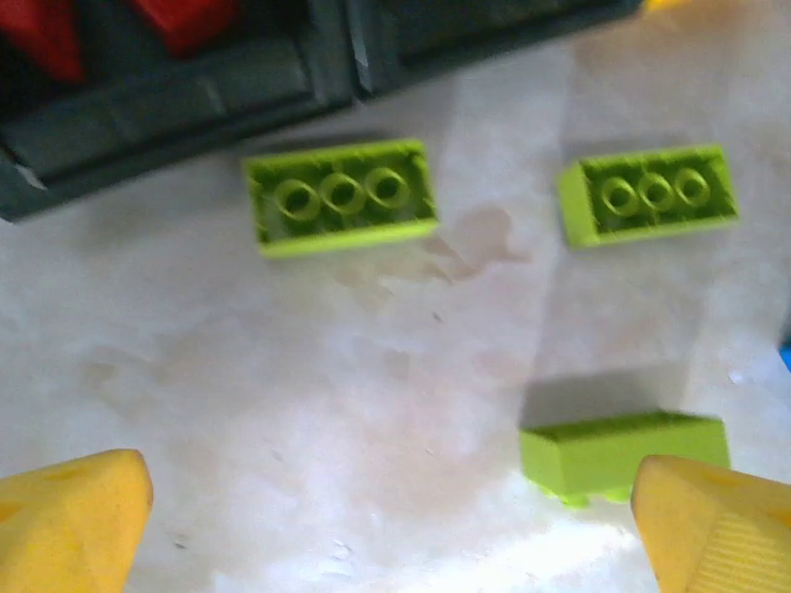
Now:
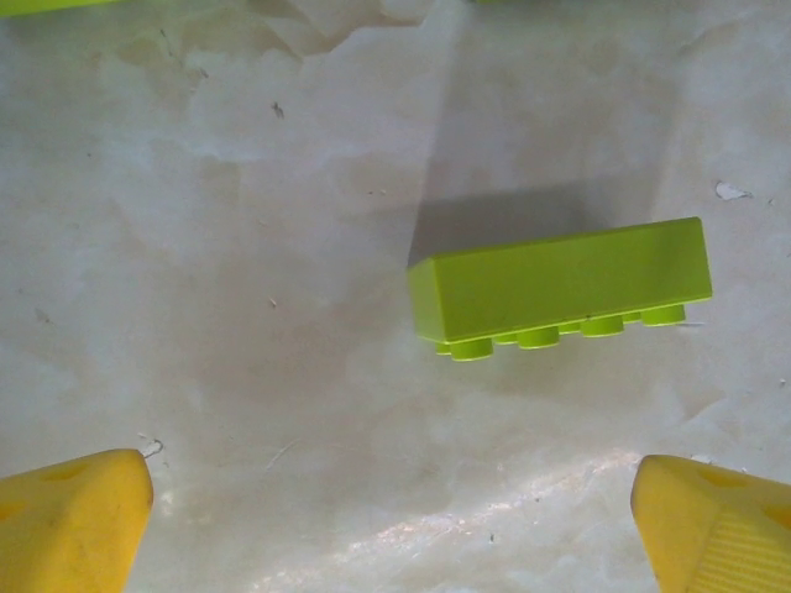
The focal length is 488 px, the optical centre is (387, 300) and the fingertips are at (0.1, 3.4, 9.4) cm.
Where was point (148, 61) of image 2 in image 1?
[354, 283]
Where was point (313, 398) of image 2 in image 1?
[453, 519]
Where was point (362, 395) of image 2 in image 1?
[486, 518]
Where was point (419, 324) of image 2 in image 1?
[533, 474]
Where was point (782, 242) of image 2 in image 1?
[778, 418]
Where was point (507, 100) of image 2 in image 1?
[587, 313]
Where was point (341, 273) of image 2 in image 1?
[475, 431]
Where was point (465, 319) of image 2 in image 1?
[576, 482]
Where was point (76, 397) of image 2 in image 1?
[296, 513]
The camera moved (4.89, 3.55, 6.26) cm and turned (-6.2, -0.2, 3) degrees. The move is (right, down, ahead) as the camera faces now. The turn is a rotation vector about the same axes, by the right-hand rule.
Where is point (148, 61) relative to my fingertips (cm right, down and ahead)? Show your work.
Match in image 1: (354, 283)
Lens distortion: small
With the camera's turn undone = (354, 283) rotated by (6.2, 0.2, -3) degrees = (353, 231)
Disparity in x = 353 − 148 = 205 px
Pixels from centre = 353 − 387 = -34 px
Depth = (focal length × move right − pixels from centre × move ahead) ÷ disparity = (488 × 4.89 − (-34) × 6.26) ÷ 205 = (2386.32 − (-212.84)) ÷ 205 = 2599.16 ÷ 205 = 12.7 cm
Right of the camera = (x − centre x) × depth ÷ focal length = (148 − 387) × 12.7 ÷ 488 = -6.2 cm
Down from the camera = (y − centre y) × depth ÷ focal length = (61 − 300) × 12.7 ÷ 488 = -6.2 cm
From the fingertips = (right, down, depth) − fingertips = (-6.2, -6.2, 12.7) − (0.1, 3.4, 9.4) = (-6.3, -9.6, 3.3) cm
Would closing now pinch that exact spot? no
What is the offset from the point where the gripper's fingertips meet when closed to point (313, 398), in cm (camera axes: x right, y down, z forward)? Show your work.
Match in image 1: (453, 519)
Lens distortion: small
With the camera's turn undone = (453, 519) rotated by (6.2, 0.2, -3) degrees = (462, 455)
Disparity in x = 462 − 313 = 149 px
Pixels from centre = 462 − 387 = 75 px
Depth = (focal length × move right − pixels from centre × move ahead) ÷ disparity = (488 × 4.89 − 75 × 6.26) ÷ 149 = (2386.32 − 469.5) ÷ 149 = 1916.82 ÷ 149 = 12.9 cm
Right of the camera = (x − centre x) × depth ÷ focal length = (313 − 387) × 12.9 ÷ 488 = -2.0 cm
Down from the camera = (y − centre y) × depth ÷ focal length = (398 − 300) × 12.9 ÷ 488 = 2.6 cm
From the fingertips = (right, down, depth) − fingertips = (-2.0, 2.6, 12.9) − (0.1, 3.4, 9.4) = (-2.1, -0.8, 3.5) cm
Would closing now pinch that exact spot? no
